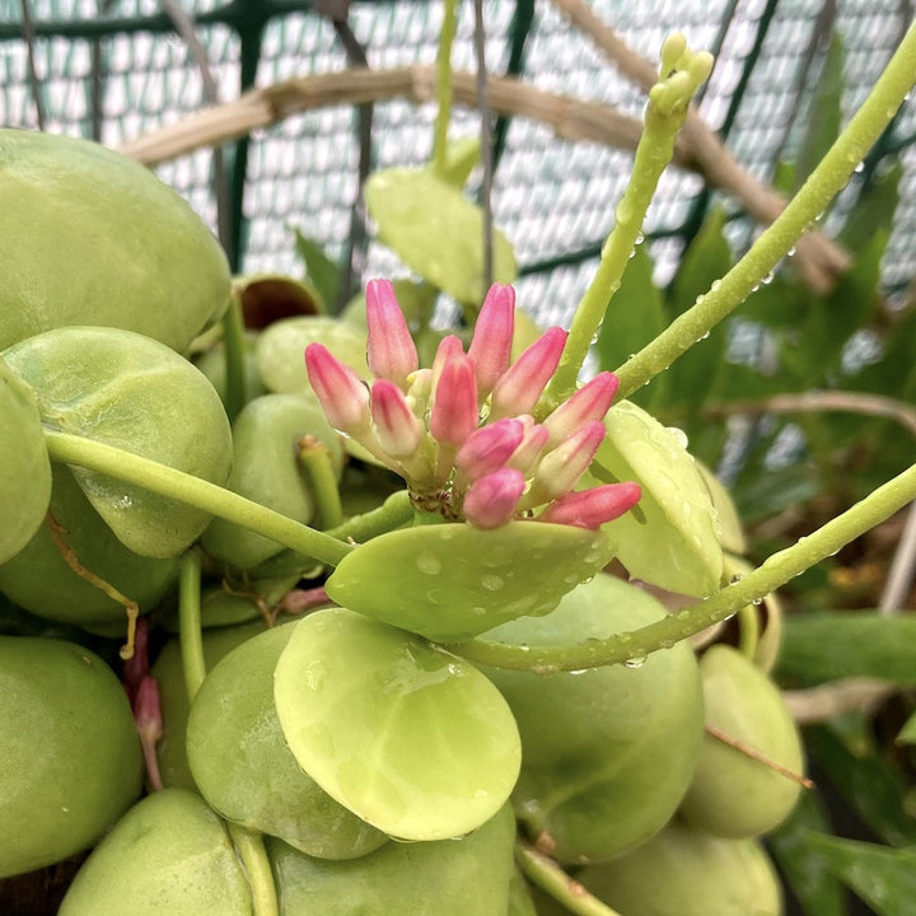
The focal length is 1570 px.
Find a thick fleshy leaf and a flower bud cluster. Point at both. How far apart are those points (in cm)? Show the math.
Thick fleshy leaf: pixel (466, 575), depth ≈ 12.3 cm
Flower bud cluster: pixel (473, 420), depth ≈ 12.0 cm
Difference in the image plane ≈ 1.2 cm
Depth difference = 12.3 - 12.0 = 0.3 cm
Total distance = √(difference in the image plane² + depth difference²) = √(1.2² + 0.3²) = 1.2 cm
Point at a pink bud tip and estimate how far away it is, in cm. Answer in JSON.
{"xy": [492, 337], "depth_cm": 12.7}
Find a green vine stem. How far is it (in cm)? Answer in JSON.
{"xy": [634, 204], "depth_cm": 12.4}
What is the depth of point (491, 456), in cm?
11.7
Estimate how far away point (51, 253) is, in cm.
14.4
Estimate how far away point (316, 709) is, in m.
0.126
